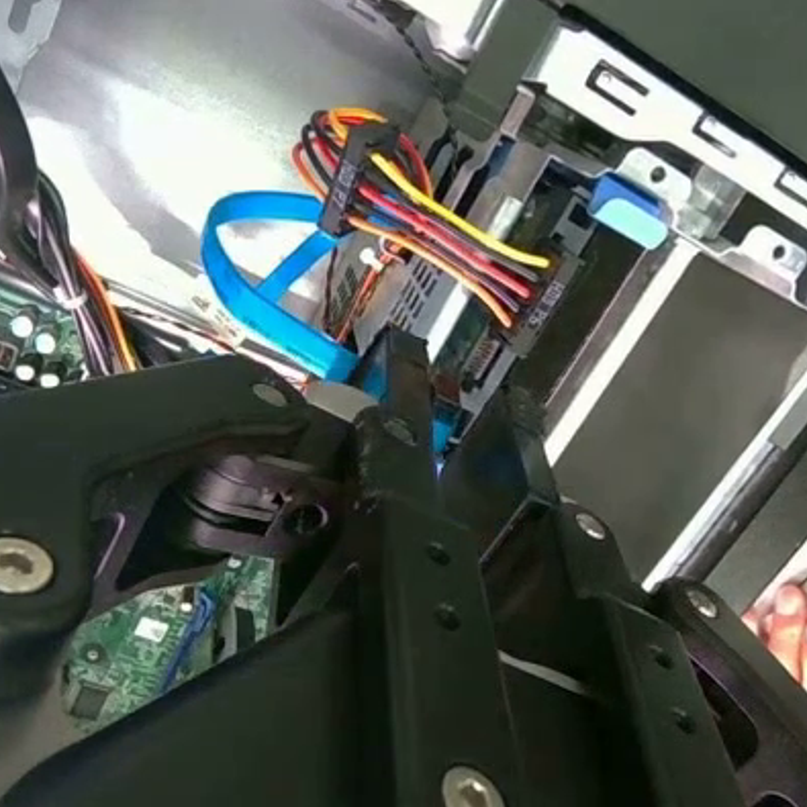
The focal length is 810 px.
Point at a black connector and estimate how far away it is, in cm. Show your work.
Pixel: (370, 135)
Endpoints: (340, 233), (378, 123)
Span in pixels = √((378 - 340)² + (233 - 123)²) = 116 px
Actual span ≈ 2.4 cm
Depth = focal length × actual span / span in pixels = 810 × 2.4 / 116 = 16.8 cm
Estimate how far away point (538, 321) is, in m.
0.176
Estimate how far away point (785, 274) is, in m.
0.184
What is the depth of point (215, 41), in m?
0.286
